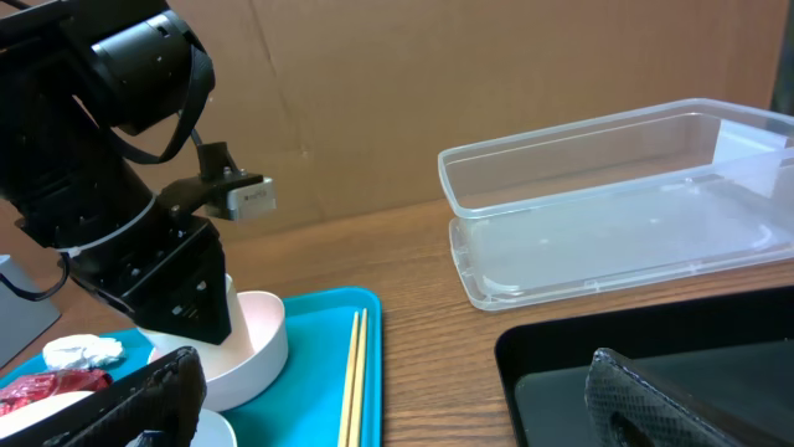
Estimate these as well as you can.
Q1. Q: fingertip offset to the black tray near column 732, row 380 in gripper frame (cm)?
A1. 22.4 cm right, 13.4 cm down, 12.7 cm forward.

Q2. Left or right: which way must the jaws travel to line up with the pale pink bowl near column 258, row 338?
A2. Left.

Q3. How far back from the lens is the pale pink bowl near column 258, row 338 (cm)?
A3. Roughly 36.3 cm.

